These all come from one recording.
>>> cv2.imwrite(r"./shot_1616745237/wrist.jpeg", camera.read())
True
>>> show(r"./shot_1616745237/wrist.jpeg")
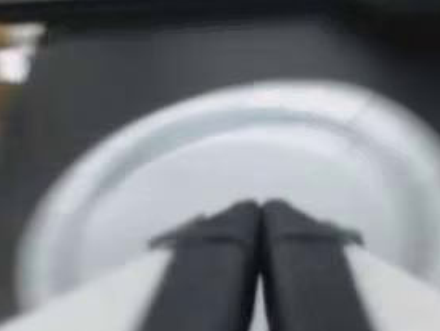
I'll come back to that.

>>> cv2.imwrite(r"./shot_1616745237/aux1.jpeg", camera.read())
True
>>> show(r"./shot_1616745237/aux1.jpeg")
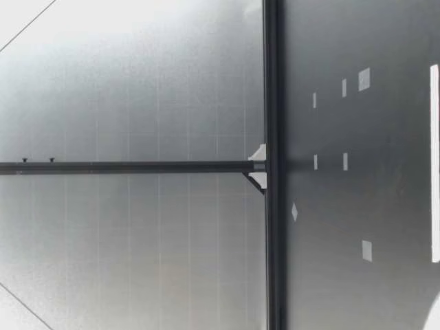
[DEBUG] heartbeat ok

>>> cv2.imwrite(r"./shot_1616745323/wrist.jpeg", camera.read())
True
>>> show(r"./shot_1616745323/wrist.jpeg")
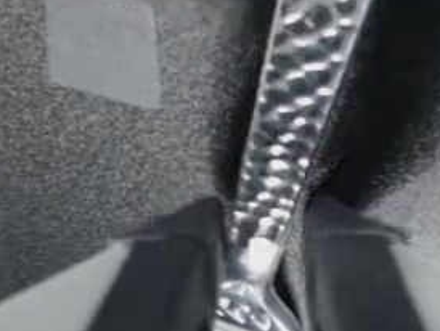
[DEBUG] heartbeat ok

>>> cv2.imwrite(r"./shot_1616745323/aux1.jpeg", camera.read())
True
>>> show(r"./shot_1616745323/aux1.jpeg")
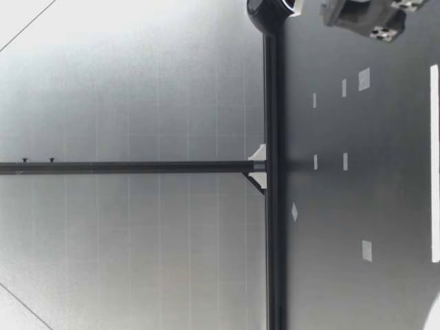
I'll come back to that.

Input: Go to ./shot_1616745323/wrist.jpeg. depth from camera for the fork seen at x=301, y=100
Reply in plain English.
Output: The camera sees the fork seen at x=301, y=100 at a depth of 127 millimeters.
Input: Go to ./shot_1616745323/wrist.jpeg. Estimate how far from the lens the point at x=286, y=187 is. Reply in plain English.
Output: The camera sees the point at x=286, y=187 at a depth of 136 millimeters.
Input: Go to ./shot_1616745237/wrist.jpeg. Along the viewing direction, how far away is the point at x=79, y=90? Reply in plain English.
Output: From the lens, the point at x=79, y=90 is about 759 millimeters away.
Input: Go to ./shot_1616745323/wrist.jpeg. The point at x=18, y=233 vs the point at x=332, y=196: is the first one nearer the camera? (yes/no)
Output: No.
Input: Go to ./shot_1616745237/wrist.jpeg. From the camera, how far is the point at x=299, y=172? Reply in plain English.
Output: The camera sees the point at x=299, y=172 at a depth of 657 millimeters.
